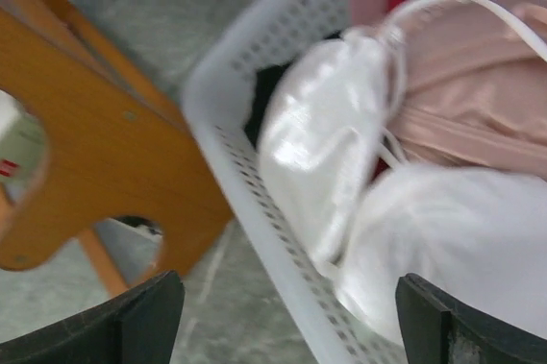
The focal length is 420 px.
Which half of the picture would contain the bag at (497, 235), right or left, after a flip that keeps the top and bottom edges where they are? Answer: Left
Stitching this image onto the left end of a panorama, would the bag at (497, 235) sit nearer the stitch line than the far edge? Answer: Yes
